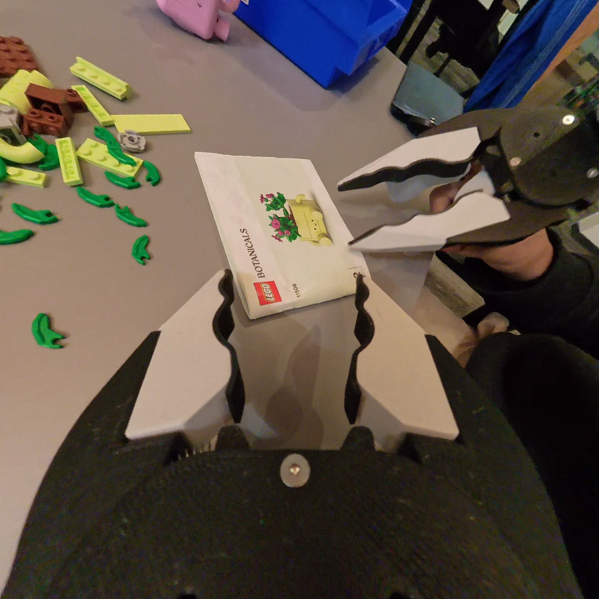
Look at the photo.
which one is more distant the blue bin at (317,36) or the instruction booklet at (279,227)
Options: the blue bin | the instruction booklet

the blue bin

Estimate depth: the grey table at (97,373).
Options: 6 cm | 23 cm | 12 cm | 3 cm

12 cm

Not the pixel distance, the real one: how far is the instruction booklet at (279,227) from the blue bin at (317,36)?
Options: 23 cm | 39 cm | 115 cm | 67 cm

23 cm

